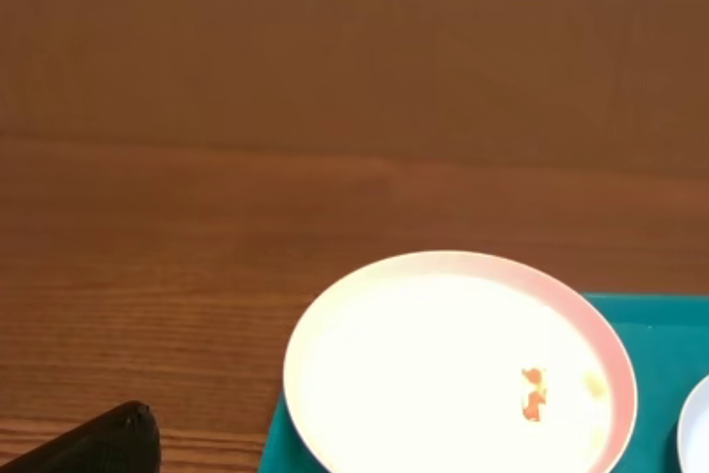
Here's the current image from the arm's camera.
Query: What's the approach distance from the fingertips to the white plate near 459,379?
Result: 0.185 m
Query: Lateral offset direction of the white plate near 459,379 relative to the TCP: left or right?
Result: Right
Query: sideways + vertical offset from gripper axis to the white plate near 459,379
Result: 0.012 m right and 0.148 m down
